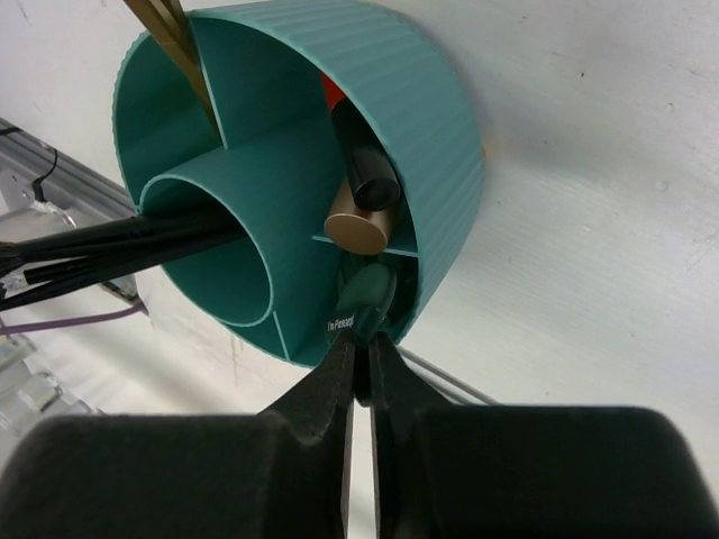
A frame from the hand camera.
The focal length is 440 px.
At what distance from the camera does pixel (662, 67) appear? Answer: around 16.0 cm
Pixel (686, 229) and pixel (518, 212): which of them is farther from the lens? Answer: pixel (518, 212)
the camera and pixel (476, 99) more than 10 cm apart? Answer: yes
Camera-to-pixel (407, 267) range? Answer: around 17.8 cm
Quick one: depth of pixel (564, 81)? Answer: around 17.7 cm
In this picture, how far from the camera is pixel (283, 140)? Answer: around 16.8 cm
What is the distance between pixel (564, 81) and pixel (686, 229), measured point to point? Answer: around 8.1 cm
